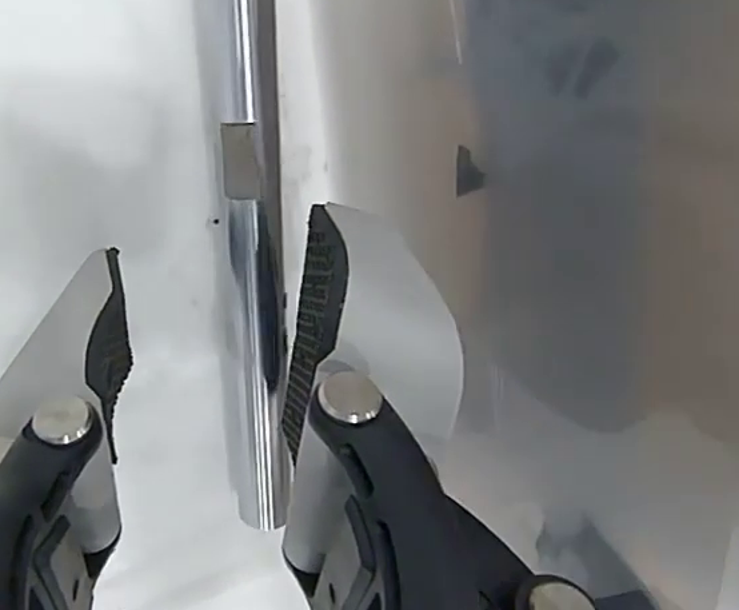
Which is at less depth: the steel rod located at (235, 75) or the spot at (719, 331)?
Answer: the spot at (719, 331)
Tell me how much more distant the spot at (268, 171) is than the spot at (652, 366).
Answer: Close to 0.037 m.
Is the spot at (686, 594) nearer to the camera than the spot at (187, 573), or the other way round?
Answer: Closer: the spot at (686, 594)
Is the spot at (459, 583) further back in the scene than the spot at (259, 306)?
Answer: no
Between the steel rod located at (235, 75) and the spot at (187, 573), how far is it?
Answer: It comes to 0.127 m.
